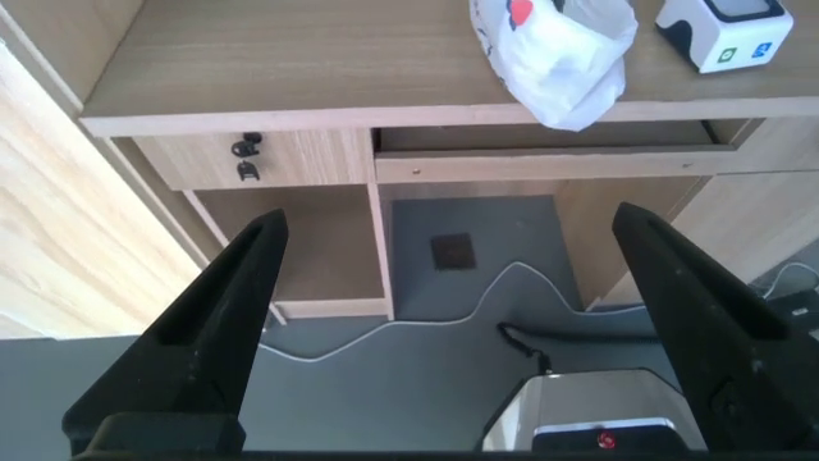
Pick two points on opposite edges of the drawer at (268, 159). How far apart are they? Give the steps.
True span ≈ 28.9 cm
Opposite edges: (151, 163), (372, 156)
Apparent span = √((372 − 151)² + (163 − 156)²) = 221 px
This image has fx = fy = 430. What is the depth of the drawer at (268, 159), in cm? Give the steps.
Distance from the camera = focal length × true span / apparent span = 430 × 28.9 / 221 = 56.2 cm
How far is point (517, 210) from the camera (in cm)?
125.0
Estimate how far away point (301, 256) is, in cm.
106.1
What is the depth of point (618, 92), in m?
0.456
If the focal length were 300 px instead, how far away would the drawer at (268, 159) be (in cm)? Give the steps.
Distance from the camera = focal length × true span / apparent span = 300 × 28.9 / 221 = 39.2 cm
